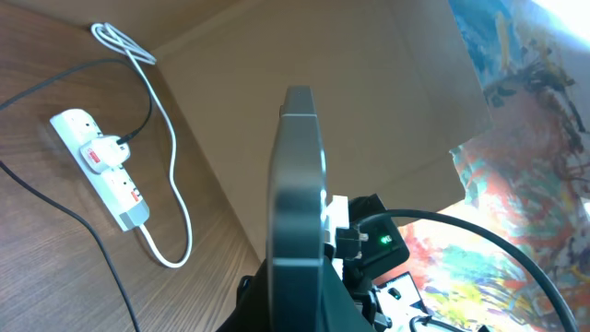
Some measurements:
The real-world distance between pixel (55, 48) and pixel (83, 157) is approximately 223 mm.
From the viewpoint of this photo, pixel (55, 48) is 507 mm away.
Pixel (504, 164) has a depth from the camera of 2096 mm.
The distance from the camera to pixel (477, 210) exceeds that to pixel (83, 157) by 1757 mm.
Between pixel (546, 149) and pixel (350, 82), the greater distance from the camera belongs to pixel (546, 149).
